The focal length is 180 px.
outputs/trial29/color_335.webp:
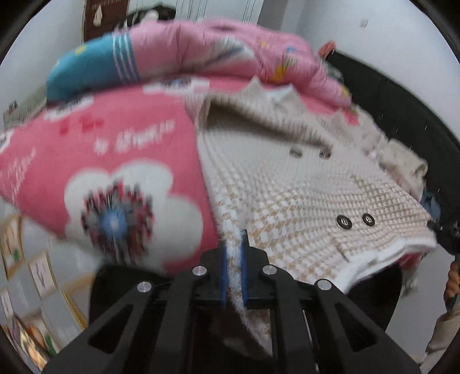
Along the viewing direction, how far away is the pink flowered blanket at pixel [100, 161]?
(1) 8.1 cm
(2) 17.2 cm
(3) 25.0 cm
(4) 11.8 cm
3
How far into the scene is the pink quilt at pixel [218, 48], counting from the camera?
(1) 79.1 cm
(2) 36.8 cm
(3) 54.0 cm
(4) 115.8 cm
3
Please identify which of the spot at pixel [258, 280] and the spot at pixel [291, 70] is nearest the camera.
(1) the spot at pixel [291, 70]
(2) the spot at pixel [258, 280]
2
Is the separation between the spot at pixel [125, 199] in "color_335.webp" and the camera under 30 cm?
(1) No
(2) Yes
2
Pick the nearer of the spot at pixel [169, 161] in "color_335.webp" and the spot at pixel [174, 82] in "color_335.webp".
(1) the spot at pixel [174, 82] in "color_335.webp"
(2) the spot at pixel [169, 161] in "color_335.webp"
2
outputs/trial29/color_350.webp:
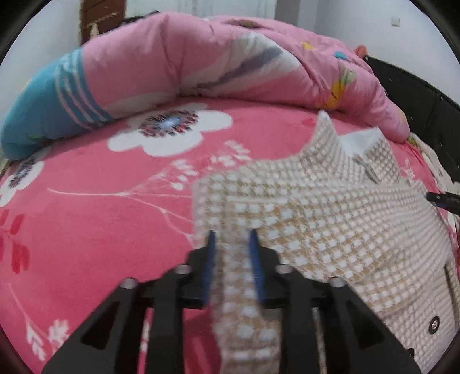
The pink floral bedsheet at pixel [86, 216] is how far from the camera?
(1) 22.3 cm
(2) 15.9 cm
2
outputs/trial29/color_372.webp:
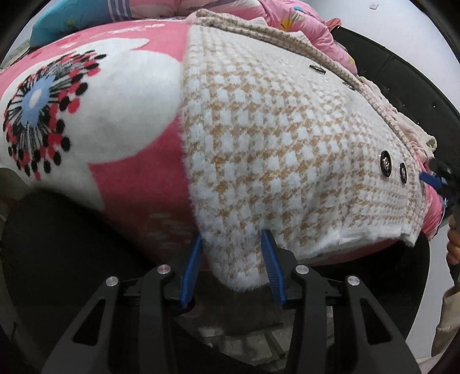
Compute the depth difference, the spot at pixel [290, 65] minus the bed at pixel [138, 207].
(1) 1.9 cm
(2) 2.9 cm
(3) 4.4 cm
3
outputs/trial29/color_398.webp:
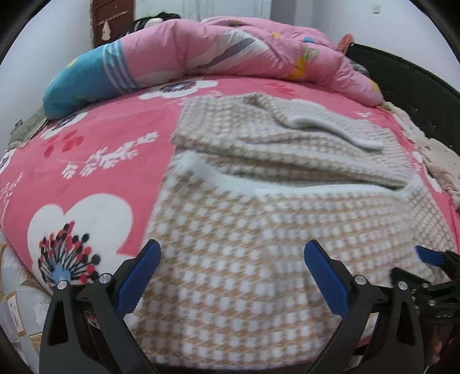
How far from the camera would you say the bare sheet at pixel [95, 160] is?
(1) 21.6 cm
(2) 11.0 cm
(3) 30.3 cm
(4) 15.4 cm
1
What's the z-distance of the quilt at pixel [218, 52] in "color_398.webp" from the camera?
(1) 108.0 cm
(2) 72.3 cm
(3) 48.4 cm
3
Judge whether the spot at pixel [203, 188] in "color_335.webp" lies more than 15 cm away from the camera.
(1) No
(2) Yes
2
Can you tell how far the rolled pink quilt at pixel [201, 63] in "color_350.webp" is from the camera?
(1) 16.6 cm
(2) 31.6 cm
2
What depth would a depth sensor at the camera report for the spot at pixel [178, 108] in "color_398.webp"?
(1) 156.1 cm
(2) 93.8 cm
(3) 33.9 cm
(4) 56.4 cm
3
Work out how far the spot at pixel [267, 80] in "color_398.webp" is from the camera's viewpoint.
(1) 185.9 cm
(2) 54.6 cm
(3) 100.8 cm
2
